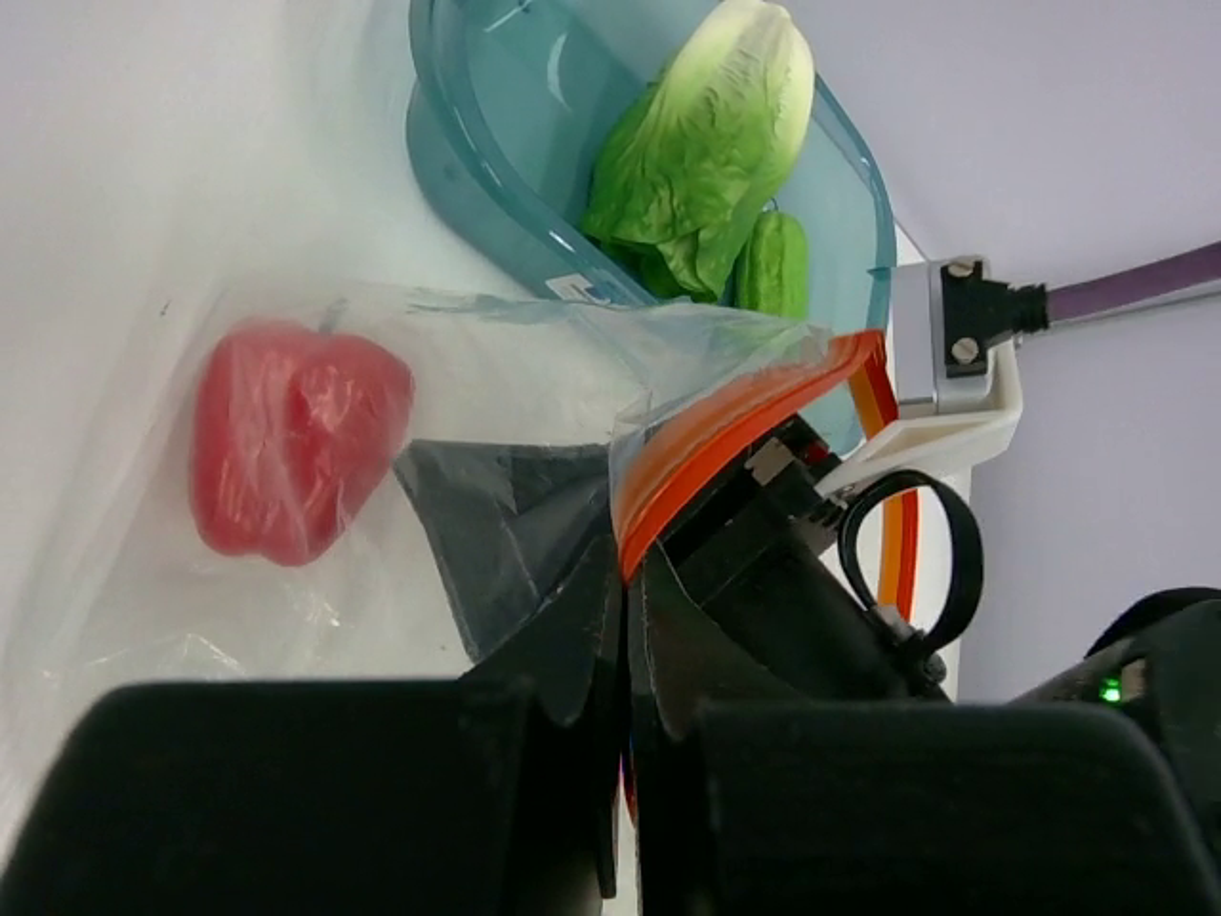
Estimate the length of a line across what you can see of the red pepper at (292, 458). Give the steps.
Actual span ≈ 9.0 cm
Edges: (272, 560), (317, 333)
Span in pixels = √((317 - 272)² + (560 - 333)²) = 231 px
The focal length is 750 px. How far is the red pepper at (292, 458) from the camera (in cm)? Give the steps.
Distance from the camera = focal length · actual span / span in pixels = 750 · 9.0 / 231 = 29.2 cm
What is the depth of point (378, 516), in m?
0.338
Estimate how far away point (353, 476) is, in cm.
29.2
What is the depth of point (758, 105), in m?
0.401
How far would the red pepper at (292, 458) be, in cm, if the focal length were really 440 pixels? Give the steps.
Distance from the camera = focal length · actual span / span in pixels = 440 · 9.0 / 231 = 17.1 cm
